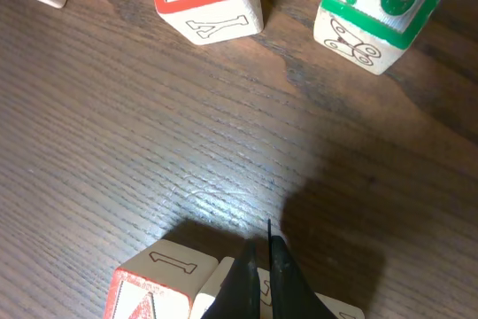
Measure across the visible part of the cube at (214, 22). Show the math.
True size ~ 3.4 cm
Edges: (167, 22), (262, 22)
Size in pixels = 262 - 167 = 95 px
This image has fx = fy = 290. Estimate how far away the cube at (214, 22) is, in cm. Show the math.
Depth = focal length * true size / size in pixels = 290 * 3.4 / 95 = 10.4 cm
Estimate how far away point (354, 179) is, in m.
0.110
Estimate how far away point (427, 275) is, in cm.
10.7
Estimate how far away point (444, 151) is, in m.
0.104
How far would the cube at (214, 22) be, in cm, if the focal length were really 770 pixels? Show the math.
Depth = focal length * true size / size in pixels = 770 * 3.4 / 95 = 27.6 cm
